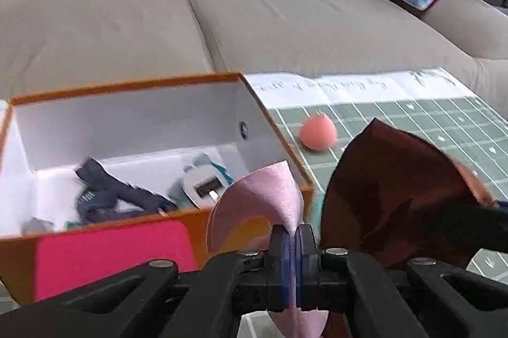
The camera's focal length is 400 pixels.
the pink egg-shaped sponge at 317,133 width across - 2 inches
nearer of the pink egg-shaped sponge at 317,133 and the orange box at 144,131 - the orange box
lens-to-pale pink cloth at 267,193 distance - 6 inches
